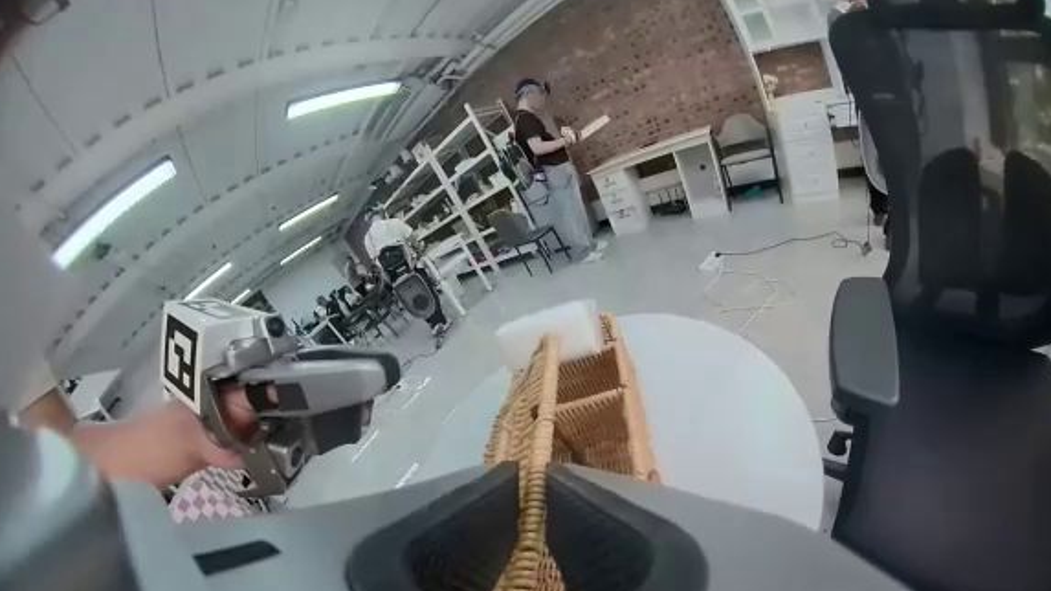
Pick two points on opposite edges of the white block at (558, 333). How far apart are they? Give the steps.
Actual span ≈ 10.4 cm
Edges: (501, 351), (598, 322)
Apparent span = √((598 - 501)² + (351 - 322)²) = 101 px
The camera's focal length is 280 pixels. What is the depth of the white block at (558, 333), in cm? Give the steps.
Distance = focal length · actual span / apparent span = 280 · 10.4 / 101 = 28.8 cm
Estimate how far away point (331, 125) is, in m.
2.61
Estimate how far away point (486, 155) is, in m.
2.91
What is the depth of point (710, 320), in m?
1.26
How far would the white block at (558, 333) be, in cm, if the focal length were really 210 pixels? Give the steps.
Distance = focal length · actual span / apparent span = 210 · 10.4 / 101 = 21.6 cm
